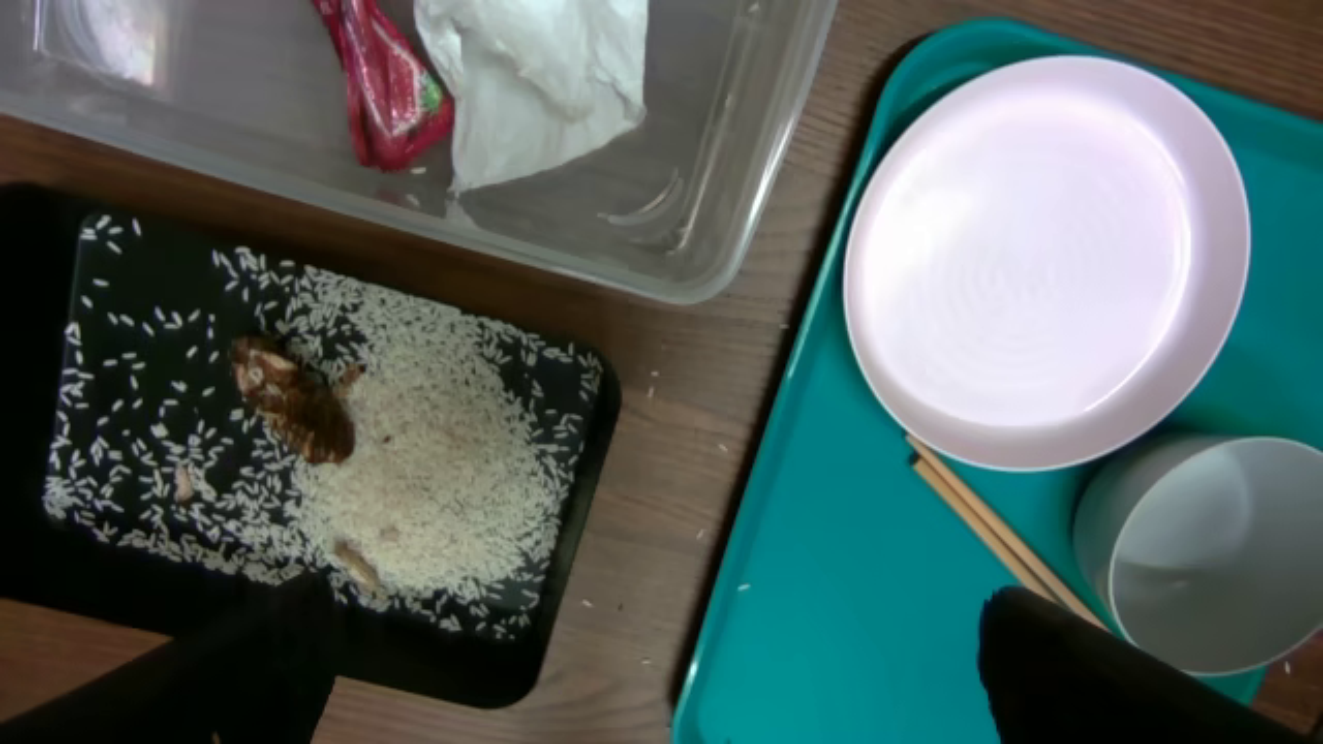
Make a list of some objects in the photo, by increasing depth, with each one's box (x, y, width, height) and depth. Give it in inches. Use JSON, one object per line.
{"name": "white crumpled tissue", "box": [416, 0, 233, 192], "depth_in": 10.7}
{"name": "red candy wrapper", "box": [312, 0, 143, 172], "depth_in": 10.9}
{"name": "clear plastic container", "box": [0, 0, 835, 304], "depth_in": 11.6}
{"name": "white plate", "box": [843, 56, 408, 413], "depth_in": 12.6}
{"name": "black tray", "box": [0, 186, 620, 521], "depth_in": 12.9}
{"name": "wooden chopsticks", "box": [905, 434, 205, 198], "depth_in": 13.8}
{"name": "white cup", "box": [1073, 436, 250, 240], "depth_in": 14.0}
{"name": "teal tray", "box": [672, 21, 651, 723], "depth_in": 14.1}

